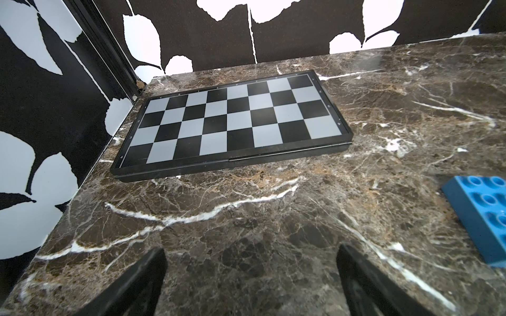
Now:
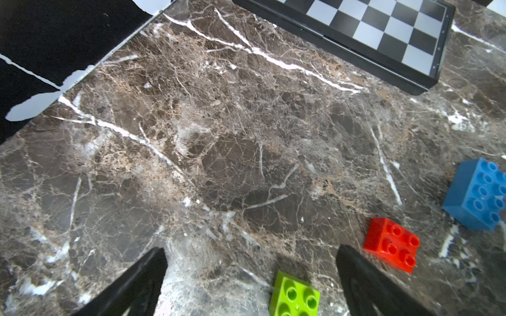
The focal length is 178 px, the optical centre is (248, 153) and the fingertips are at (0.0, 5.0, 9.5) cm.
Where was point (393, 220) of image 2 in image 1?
out of view
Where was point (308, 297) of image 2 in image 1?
out of view
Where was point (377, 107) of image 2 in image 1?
[325, 189]
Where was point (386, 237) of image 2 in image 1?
out of view
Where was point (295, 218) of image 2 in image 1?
out of view
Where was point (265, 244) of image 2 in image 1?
out of view
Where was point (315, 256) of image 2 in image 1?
out of view
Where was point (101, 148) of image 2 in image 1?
out of view
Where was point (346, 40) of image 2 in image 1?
[251, 151]
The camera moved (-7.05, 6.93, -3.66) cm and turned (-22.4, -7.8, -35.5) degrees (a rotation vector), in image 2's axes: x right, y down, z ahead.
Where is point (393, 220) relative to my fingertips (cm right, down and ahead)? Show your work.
Match in image 1: out of view, so can't triangulate
Depth by eye ≈ 18.2 cm
Right of the camera ≈ 14.9 cm
Down from the camera ≈ 6.4 cm
Offset = (right, down, depth) - fingertips = (14.9, 6.4, 18.2) - (0.0, 5.0, 9.5) = (14.9, 1.4, 8.7) cm
Between the fingers? no
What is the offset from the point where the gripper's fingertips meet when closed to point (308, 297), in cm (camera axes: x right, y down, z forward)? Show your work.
Match in image 1: out of view, so can't triangulate
Depth by eye ≈ 13.7 cm
Right of the camera ≈ 4.7 cm
Down from the camera ≈ 10.5 cm
Offset = (right, down, depth) - fingertips = (4.7, 10.5, 13.7) - (0.0, 5.0, 9.5) = (4.7, 5.5, 4.2) cm
Between the fingers? no
